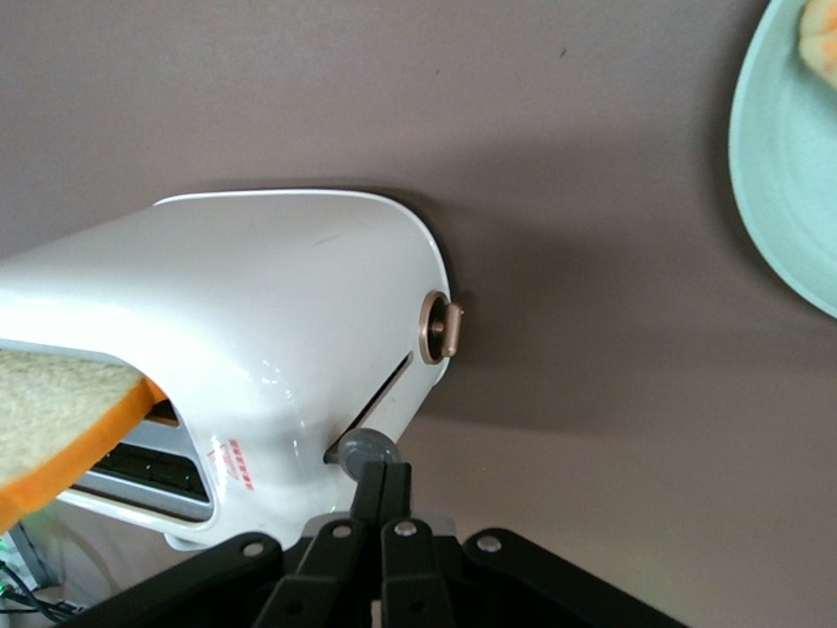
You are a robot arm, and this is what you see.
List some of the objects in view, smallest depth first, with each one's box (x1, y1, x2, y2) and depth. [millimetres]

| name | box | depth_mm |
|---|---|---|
| white toaster | [0, 190, 458, 550] | 177 |
| bread slice | [0, 351, 165, 532] | 192 |
| light green plate | [730, 0, 837, 317] | 204 |

